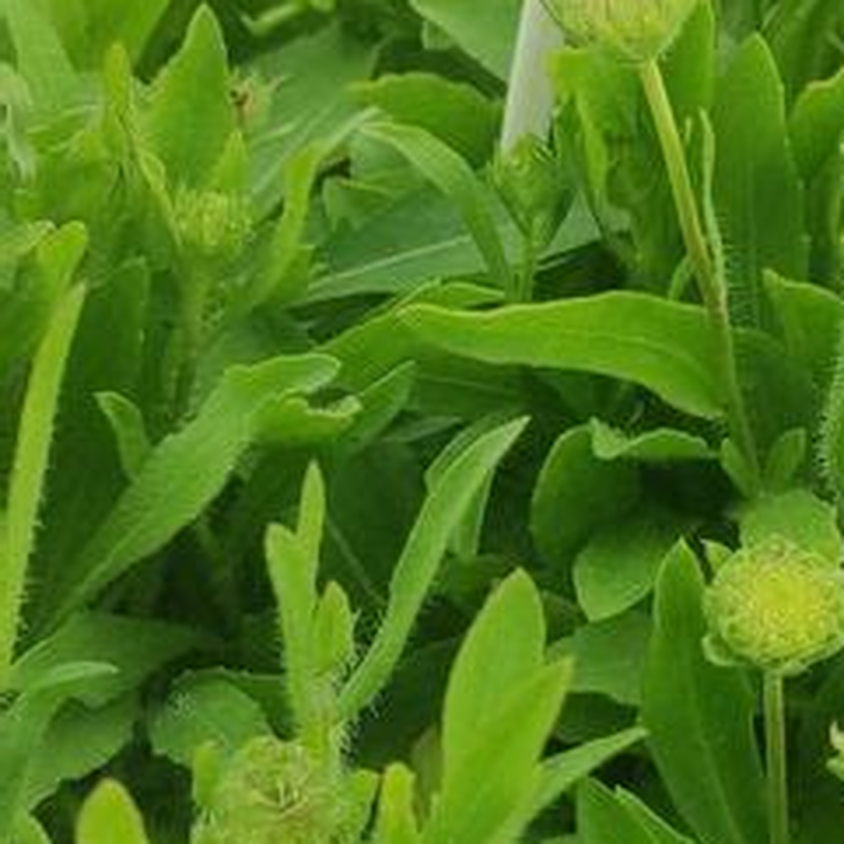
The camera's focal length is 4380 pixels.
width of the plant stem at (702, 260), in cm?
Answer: 0.4 cm.
